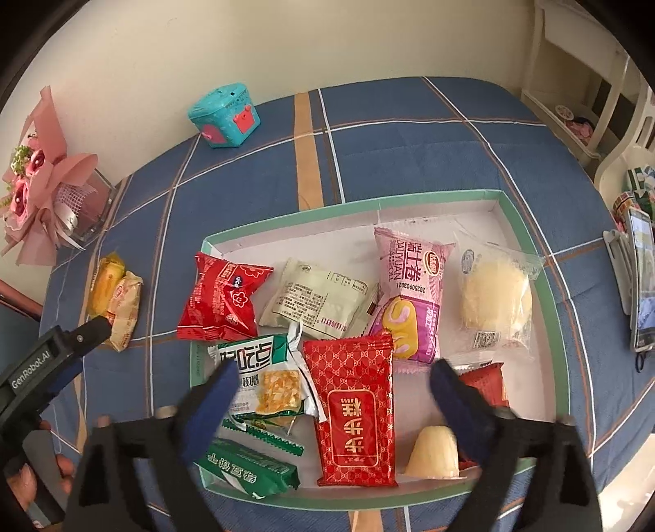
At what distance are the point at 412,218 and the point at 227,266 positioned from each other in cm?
16.4

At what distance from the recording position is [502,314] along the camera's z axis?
130 mm

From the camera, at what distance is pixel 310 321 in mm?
181

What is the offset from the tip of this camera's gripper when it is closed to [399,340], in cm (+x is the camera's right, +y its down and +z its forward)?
(4.1, -0.5, 2.0)

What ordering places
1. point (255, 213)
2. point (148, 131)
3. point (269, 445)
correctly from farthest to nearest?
1. point (148, 131)
2. point (255, 213)
3. point (269, 445)

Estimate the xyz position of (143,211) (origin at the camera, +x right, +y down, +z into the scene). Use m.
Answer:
(-0.308, -0.126, 0.313)

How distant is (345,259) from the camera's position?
21.4 cm

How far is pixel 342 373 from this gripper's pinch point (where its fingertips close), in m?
0.031

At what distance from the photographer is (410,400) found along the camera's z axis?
166mm

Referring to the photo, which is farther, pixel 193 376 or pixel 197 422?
pixel 193 376

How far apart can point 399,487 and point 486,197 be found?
0.833 ft

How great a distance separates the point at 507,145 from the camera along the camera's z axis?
0.234m

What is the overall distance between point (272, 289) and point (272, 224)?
0.058m

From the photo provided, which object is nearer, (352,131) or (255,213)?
(255,213)

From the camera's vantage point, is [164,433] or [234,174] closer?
[164,433]

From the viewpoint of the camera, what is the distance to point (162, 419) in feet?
0.199

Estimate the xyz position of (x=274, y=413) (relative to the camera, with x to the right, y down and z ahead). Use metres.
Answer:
(-0.034, 0.075, 0.135)

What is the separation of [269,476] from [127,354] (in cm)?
23.7

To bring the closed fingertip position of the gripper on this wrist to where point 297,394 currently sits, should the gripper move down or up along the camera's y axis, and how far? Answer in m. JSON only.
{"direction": "down", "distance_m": 0.024}

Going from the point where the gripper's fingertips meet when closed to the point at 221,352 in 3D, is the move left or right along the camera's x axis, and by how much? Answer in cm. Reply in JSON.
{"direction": "left", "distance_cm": 7.5}

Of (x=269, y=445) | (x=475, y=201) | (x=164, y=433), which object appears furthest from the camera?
(x=475, y=201)

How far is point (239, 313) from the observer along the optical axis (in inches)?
7.07

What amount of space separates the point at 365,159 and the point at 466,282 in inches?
7.09

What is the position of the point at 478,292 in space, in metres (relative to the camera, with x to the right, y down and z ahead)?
(0.094, 0.003, 0.141)

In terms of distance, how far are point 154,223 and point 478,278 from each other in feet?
1.286

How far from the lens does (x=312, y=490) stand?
0.149 metres

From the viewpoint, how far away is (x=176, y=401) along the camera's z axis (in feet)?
0.644
